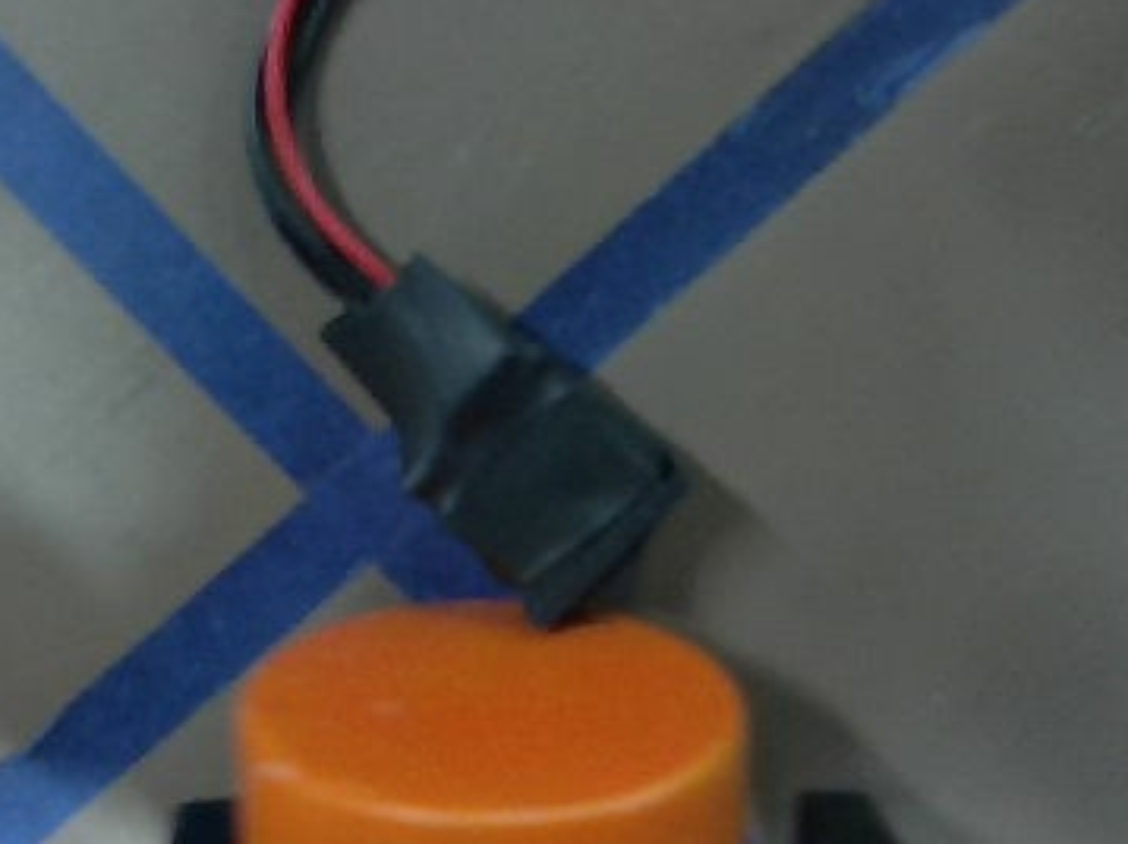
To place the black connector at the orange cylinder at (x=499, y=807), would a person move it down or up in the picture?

down

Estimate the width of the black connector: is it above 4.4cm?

no

